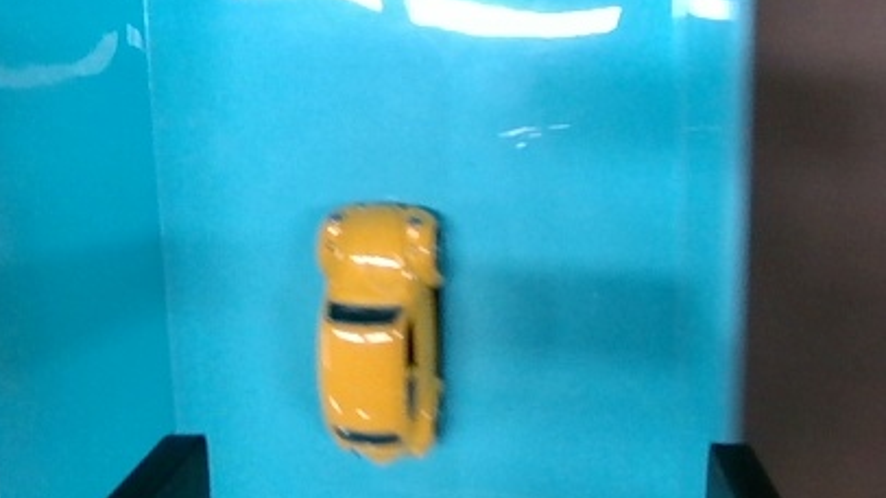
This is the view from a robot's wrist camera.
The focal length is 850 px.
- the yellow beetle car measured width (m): 0.046
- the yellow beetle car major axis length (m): 0.104
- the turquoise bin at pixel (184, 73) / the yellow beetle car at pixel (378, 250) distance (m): 0.112
